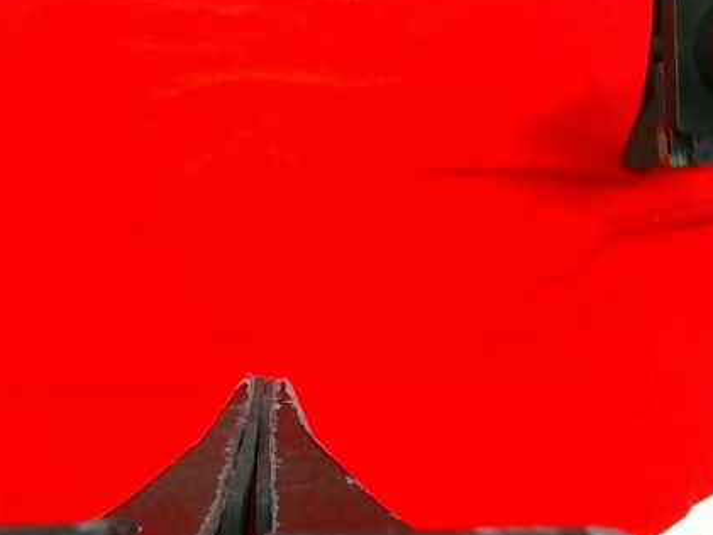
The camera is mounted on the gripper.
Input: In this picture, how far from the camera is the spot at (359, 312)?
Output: 35.9 cm.
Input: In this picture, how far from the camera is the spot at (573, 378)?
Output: 37.2 cm.
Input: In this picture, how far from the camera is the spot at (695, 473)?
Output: 36.9 cm.
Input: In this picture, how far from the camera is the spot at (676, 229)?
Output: 40.6 cm.
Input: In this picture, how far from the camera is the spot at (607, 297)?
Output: 38.7 cm.
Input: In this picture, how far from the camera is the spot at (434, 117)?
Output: 39.9 cm.
